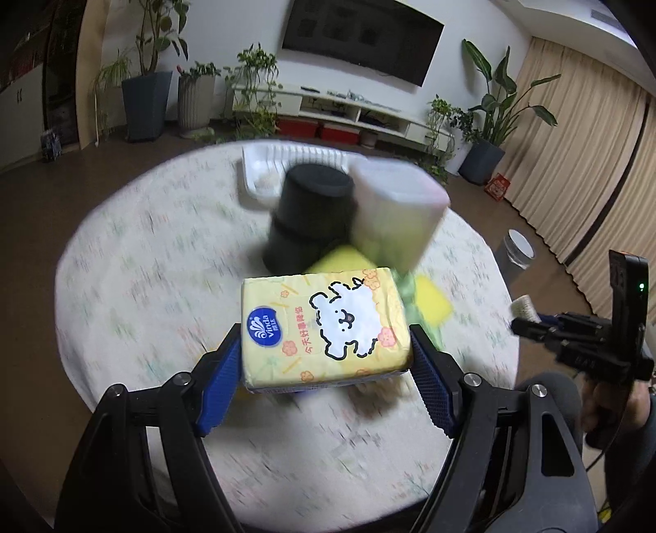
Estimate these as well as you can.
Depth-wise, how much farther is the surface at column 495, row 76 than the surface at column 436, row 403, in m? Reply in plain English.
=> About 1.63 m further away.
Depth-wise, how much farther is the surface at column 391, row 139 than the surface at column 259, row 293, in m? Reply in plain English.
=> About 2.07 m further away.
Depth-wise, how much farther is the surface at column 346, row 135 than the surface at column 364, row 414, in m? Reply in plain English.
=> About 1.81 m further away.
